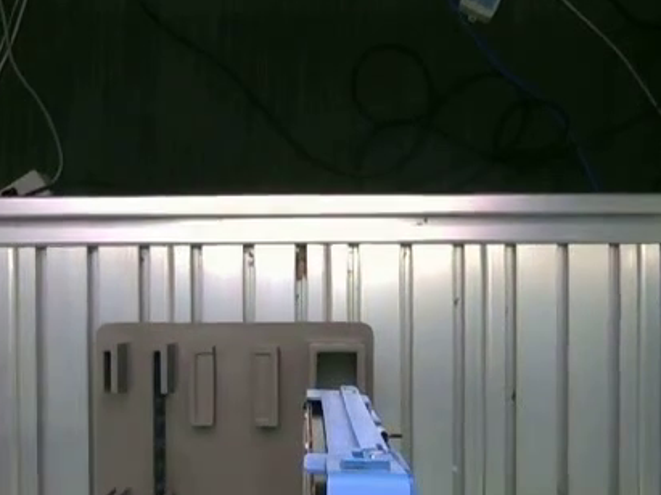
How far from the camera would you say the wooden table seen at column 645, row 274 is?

wooden table not found

Okay, the grey moulded fixture plate seen at column 234, row 391 versus pixel column 587, row 34: which one's closer to the camera?

the grey moulded fixture plate seen at column 234, row 391

